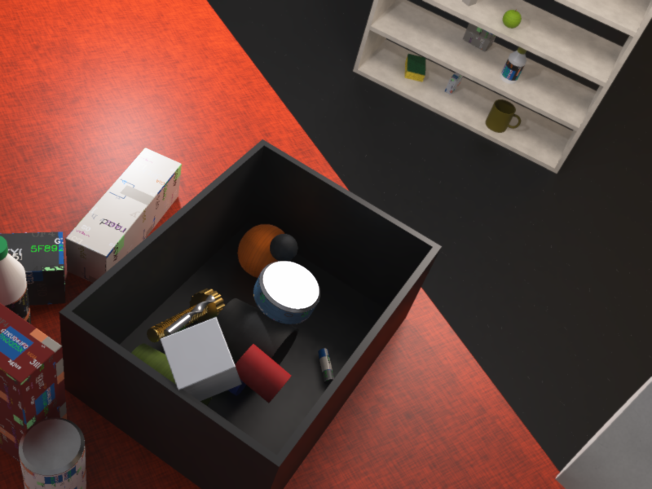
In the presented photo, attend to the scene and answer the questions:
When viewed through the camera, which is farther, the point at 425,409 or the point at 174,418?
the point at 425,409

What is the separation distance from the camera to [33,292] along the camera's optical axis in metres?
1.05

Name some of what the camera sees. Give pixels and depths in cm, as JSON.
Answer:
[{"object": "cup", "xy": [254, 331], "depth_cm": 100.6}, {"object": "box", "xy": [200, 360], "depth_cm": 85.5}, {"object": "cylinder", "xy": [262, 373], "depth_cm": 95.0}, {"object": "ball", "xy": [284, 247], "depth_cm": 108.9}]

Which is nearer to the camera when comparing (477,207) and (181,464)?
(181,464)

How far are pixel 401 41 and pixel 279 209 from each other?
6.029 ft

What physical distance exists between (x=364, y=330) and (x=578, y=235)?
174.9 centimetres

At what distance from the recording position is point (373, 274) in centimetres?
115.9

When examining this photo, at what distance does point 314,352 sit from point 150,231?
315 mm

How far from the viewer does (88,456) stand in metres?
0.95

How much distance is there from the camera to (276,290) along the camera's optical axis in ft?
3.32

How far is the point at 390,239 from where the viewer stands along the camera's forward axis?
1097mm

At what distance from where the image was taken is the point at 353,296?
1.19 m

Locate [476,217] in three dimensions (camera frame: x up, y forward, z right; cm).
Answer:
(9.2, 264.8, 50.9)

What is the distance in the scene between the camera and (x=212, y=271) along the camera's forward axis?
116.6 cm

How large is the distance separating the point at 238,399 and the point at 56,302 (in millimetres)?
285

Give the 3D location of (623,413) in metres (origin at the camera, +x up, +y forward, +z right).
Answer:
(-0.075, 0.349, 0.132)

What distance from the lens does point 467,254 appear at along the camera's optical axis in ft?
8.28

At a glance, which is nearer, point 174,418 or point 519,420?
point 174,418
